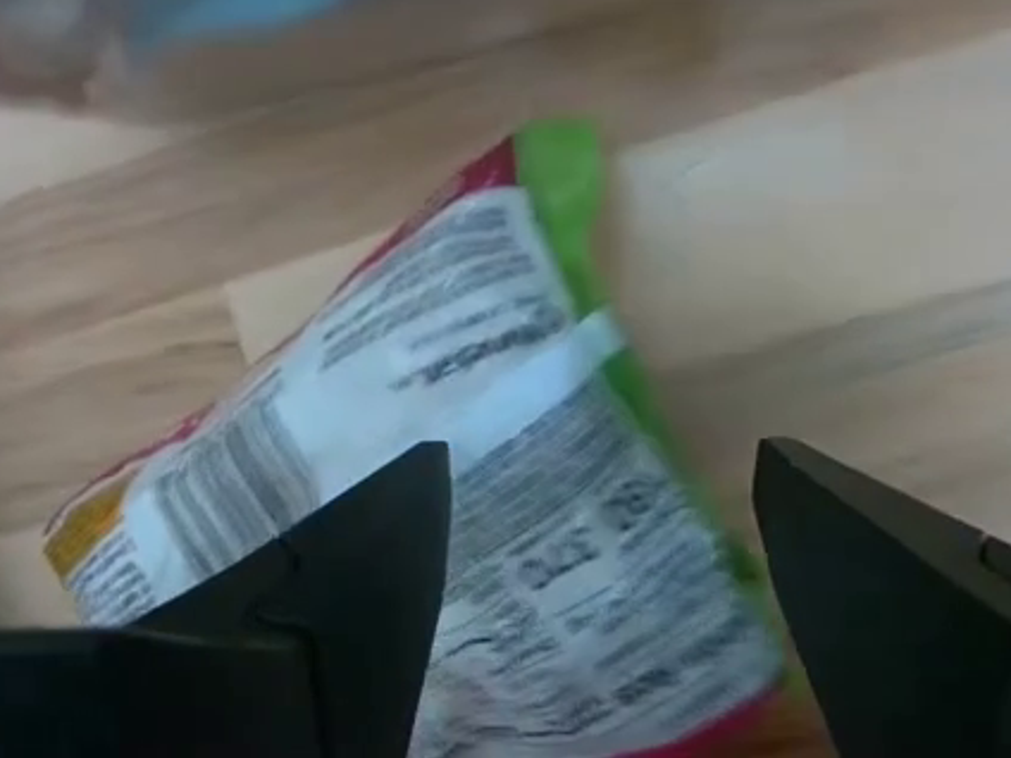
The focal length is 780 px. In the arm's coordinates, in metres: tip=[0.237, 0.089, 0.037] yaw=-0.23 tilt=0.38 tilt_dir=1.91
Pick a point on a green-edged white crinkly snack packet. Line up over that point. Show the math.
Green-edged white crinkly snack packet: pixel (470, 504)
Going straight down, the gripper lands at: (621, 465)
Error right in the image ~ -0.022 m
Error up in the image ~ -0.006 m
Image right, in the arm's axes = (cos(yaw), sin(yaw)) = (cos(-0.23), sin(-0.23)) = (0.974, -0.228)
Image up, in the arm's axes = (-sin(yaw), cos(yaw)) = (0.228, 0.974)
Move = error right * image right + error up * image up = -0.022 * (0.974, -0.228) + (-0.006) * (0.228, 0.974) = (-0.023, -0.001) m
Goal = tip + move = (0.237, 0.089) + (-0.023, -0.001) = (0.214, 0.088) m
Length of the move = sqrt((-0.023)**2 + (-0.001)**2) = 0.023 m
Lined up to begin with (within 0.02 m)? 0.023 >= 0.02, so no
